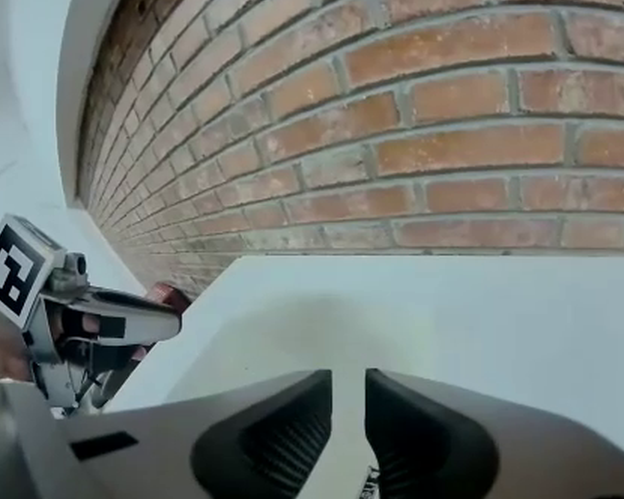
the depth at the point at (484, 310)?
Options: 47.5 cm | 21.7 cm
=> 21.7 cm
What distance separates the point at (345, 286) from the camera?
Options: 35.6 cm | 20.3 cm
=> 35.6 cm
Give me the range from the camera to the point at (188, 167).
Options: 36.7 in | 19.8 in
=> 19.8 in
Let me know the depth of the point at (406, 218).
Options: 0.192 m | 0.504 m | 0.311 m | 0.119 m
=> 0.311 m
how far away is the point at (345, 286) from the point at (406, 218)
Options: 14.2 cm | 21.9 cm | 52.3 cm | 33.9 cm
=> 14.2 cm
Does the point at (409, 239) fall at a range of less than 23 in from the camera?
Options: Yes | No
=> Yes
